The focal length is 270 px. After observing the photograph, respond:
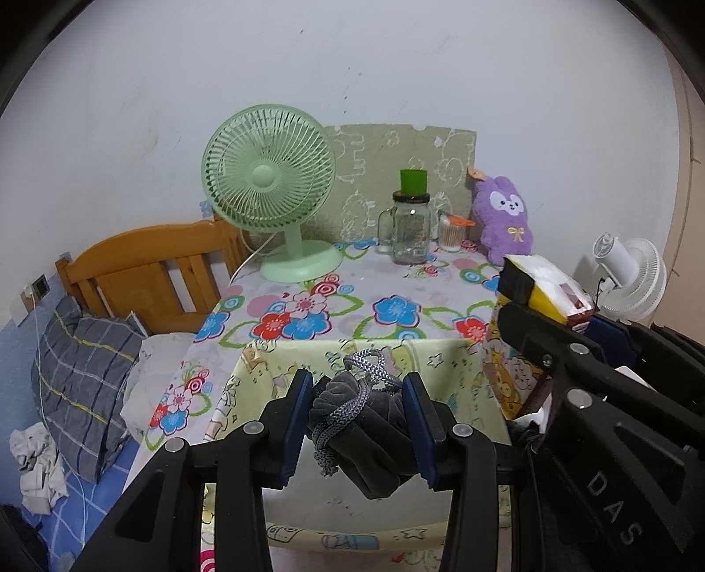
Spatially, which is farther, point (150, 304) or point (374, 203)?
point (150, 304)

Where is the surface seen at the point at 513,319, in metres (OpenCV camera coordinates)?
(0.066, 0.005, 0.100)

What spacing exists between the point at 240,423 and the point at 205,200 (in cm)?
60.3

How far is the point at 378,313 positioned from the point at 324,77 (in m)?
0.52

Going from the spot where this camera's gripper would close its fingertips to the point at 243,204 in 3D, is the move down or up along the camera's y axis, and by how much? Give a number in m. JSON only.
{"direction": "up", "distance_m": 0.194}

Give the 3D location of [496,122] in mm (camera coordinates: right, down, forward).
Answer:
(337, -443, 468)

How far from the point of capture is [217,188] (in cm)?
36.3

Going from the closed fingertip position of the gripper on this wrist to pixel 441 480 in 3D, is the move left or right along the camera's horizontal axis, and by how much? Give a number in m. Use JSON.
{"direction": "right", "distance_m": 0.025}

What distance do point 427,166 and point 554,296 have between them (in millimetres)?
573

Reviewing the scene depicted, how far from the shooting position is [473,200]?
0.59m

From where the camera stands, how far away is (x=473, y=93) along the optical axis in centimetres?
43.2

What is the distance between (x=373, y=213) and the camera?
2.027ft

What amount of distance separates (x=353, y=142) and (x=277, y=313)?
1.332 ft

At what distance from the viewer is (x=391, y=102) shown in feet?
1.52

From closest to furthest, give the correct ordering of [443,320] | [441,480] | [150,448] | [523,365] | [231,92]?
[441,480]
[523,365]
[150,448]
[443,320]
[231,92]

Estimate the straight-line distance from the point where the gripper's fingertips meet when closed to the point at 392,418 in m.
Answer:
0.03

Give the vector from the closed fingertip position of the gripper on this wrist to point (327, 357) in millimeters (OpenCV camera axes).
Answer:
(-23, 7, 91)

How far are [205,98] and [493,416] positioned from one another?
0.77 m

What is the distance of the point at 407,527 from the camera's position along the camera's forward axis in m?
0.16

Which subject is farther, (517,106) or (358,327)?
(517,106)

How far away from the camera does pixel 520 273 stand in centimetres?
10.3

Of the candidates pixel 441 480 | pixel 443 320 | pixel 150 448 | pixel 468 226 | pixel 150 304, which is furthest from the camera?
pixel 150 304

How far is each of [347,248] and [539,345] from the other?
1.858ft

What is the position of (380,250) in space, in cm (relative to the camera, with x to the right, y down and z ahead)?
(5.7, -12.9, 60.3)

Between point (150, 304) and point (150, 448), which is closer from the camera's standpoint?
point (150, 448)

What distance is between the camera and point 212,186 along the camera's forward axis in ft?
1.19

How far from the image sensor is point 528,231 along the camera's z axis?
50.4 cm
